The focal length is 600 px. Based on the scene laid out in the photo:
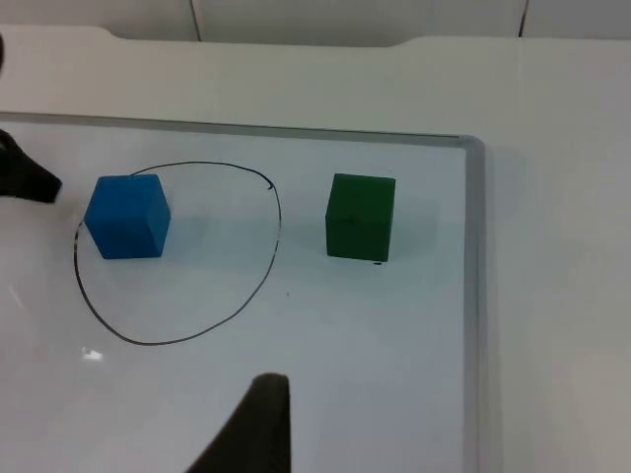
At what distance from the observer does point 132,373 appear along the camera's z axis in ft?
1.42

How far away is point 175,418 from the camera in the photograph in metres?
0.41

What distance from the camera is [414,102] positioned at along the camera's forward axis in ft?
2.07

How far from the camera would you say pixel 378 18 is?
28.71 inches

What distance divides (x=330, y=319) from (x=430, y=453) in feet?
0.40

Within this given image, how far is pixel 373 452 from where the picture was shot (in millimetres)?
382

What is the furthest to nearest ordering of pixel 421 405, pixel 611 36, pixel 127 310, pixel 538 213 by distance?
pixel 611 36 > pixel 538 213 > pixel 127 310 > pixel 421 405

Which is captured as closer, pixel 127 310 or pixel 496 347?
pixel 496 347

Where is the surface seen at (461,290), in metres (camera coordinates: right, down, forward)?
(0.113, 0.028, 0.462)

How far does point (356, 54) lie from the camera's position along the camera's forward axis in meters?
0.70

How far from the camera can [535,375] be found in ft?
1.35

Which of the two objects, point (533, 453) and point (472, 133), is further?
point (472, 133)

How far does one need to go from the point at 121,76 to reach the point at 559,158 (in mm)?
487

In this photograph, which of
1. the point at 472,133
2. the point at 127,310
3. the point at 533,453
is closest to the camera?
the point at 533,453

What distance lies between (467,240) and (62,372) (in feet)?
1.07

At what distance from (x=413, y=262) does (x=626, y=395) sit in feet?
0.57

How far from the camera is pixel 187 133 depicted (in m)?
0.62

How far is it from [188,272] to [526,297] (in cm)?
26.6

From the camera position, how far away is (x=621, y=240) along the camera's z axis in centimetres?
48.7

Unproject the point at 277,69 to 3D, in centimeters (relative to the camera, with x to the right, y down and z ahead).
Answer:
(-4.2, -21.2, 69.4)

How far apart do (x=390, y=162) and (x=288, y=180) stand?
0.10 m

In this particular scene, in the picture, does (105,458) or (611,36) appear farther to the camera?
(611,36)

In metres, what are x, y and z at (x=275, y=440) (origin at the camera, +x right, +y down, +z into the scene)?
(-0.006, 0.029, 0.093)
